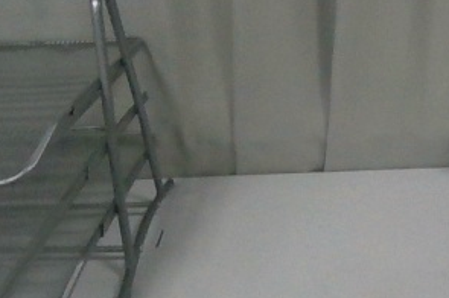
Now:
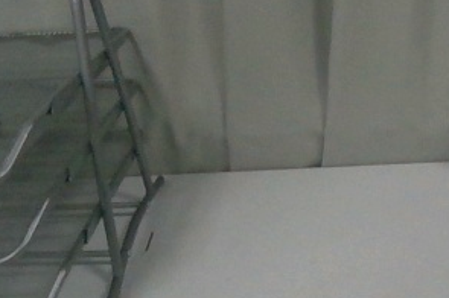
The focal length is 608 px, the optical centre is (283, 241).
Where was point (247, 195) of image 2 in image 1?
[252, 197]
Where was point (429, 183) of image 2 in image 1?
[427, 187]
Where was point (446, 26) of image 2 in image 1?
[443, 38]
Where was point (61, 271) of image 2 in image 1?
[80, 261]
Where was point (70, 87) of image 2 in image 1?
[90, 91]
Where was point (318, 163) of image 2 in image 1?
[321, 168]
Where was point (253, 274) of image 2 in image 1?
[258, 269]
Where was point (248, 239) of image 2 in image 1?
[254, 237]
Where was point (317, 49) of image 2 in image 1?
[320, 59]
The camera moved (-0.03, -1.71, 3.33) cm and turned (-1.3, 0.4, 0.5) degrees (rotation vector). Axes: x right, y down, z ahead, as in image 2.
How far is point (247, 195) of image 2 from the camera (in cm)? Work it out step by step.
In image 1: (252, 197)
Lens distortion: small
Corrected for the turn = (252, 197) rotated by (1.3, -0.4, -0.5) degrees = (247, 183)
Disparity in y = 183 - 195 = -12 px
Pixels from centre = 183 - 241 = -58 px
Depth = (focal length · move down - pixels from centre · move ahead) / disparity = (608 · (-1.71) - (-58) · 3.33) / (-12) = (-1039.68 - (-193.14)) / (-12) = -846.54 / (-12) = 70.5 cm
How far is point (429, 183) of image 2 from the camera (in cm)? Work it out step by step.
In image 1: (427, 187)
Lens distortion: small
Corrected for the turn = (427, 187) rotated by (1.3, -0.4, -0.5) degrees = (422, 172)
Disparity in y = 172 - 183 = -11 px
Pixels from centre = 172 - 241 = -69 px
Depth = (focal length · move down - pixels from centre · move ahead) / disparity = (608 · (-1.71) - (-69) · 3.33) / (-11) = (-1039.68 - (-229.77)) / (-11) = -809.91 / (-11) = 73.6 cm
